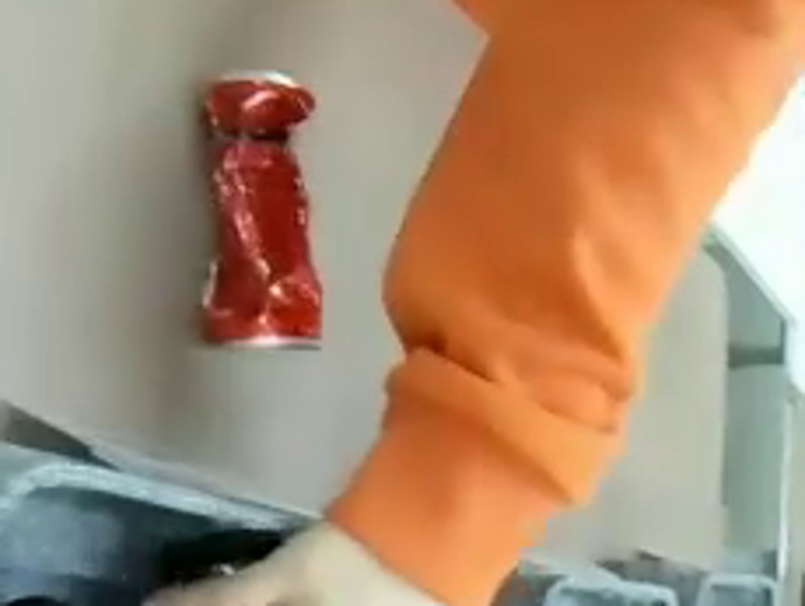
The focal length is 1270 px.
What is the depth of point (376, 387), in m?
0.71
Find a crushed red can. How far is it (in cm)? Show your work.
Pixel: (264, 295)
Endpoints: (262, 75), (262, 345)
Span in the image = 345 - 75 = 270 px
Real span: about 12.1 cm
Depth = focal length * real span / span in the image = 1270 * 12.1 / 270 = 56.9 cm
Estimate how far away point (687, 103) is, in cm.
46.7
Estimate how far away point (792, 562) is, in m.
2.03
